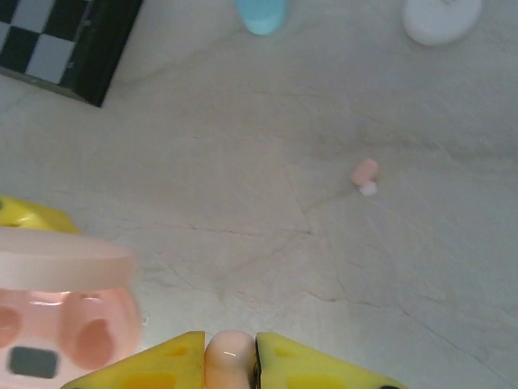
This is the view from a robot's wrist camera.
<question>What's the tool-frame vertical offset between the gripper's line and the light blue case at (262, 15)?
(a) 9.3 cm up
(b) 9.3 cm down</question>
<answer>a</answer>
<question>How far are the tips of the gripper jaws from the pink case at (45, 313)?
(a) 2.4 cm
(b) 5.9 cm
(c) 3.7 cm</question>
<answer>b</answer>
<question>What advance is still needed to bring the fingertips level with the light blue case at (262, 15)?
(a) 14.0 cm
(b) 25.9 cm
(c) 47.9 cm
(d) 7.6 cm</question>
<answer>b</answer>
